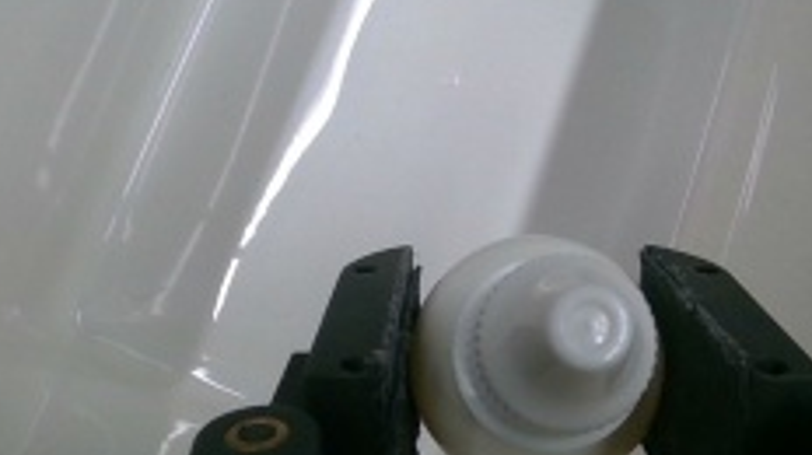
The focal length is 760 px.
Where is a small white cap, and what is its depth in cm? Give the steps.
Location: (537, 362)
Edges: (418, 364), (659, 364)
Apparent size = 659 - 418 = 241 px
True size ≈ 2.8 cm
Depth = focal length * true size / apparent size = 760 * 2.8 / 241 = 8.8 cm
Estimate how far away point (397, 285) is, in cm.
9.6
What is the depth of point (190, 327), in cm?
21.0
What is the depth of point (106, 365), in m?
0.207
